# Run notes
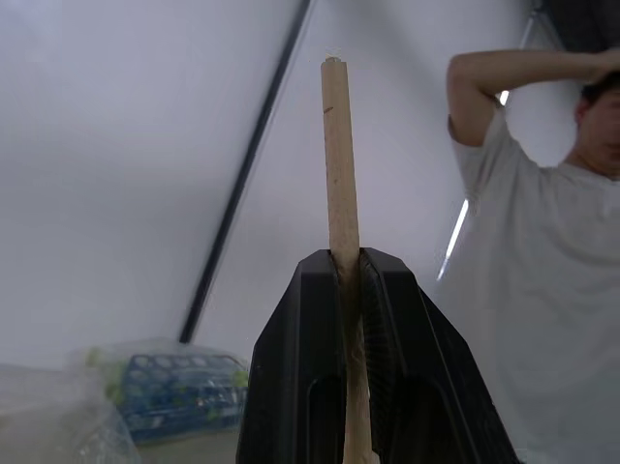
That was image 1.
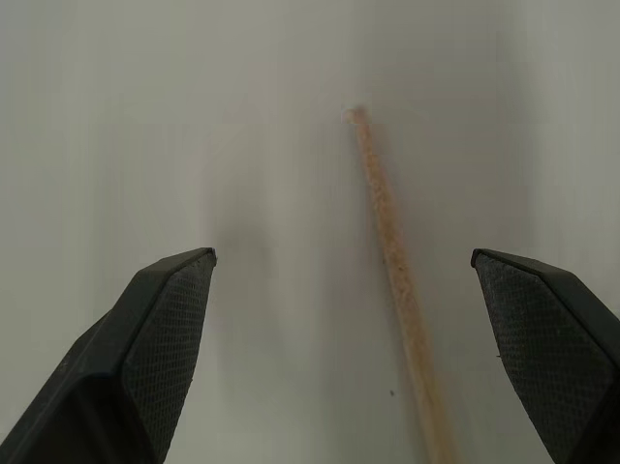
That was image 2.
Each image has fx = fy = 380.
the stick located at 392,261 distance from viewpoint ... 11 cm
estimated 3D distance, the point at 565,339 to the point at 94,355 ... 8 cm
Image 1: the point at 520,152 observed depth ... 74 cm
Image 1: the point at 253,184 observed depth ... 107 cm
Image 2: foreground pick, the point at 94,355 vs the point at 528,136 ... the point at 94,355
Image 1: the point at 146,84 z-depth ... 80 cm
